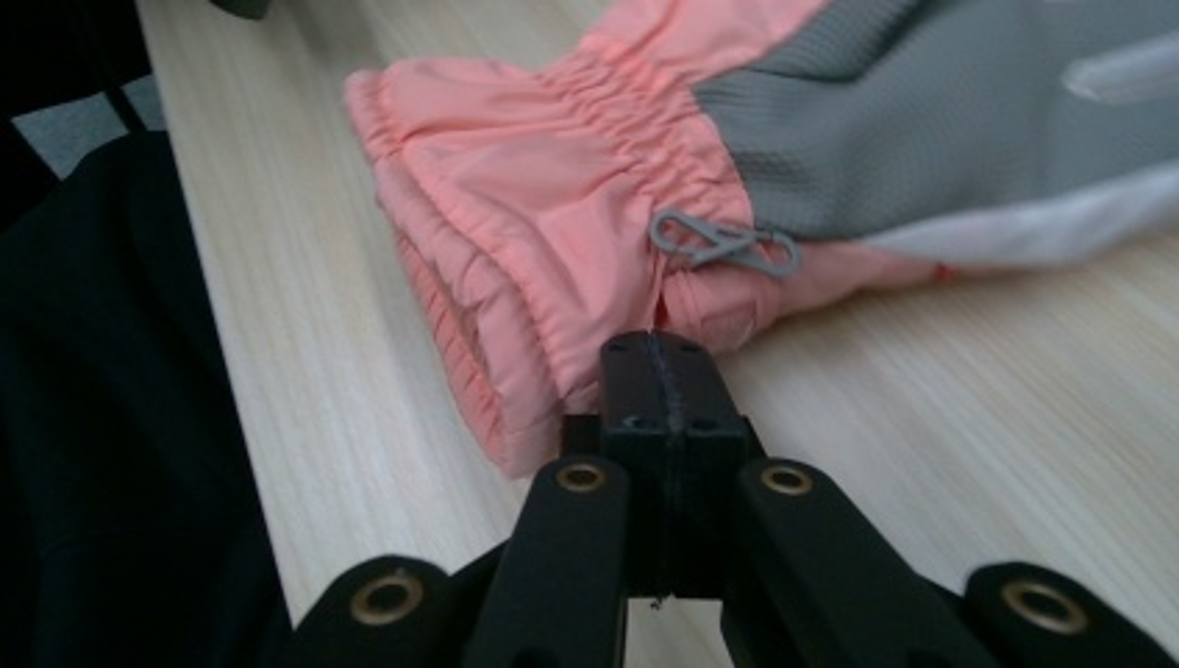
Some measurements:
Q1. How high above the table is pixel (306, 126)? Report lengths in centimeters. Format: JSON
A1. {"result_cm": 0.0}

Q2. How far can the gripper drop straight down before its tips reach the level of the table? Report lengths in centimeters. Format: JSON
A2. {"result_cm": 2.4}

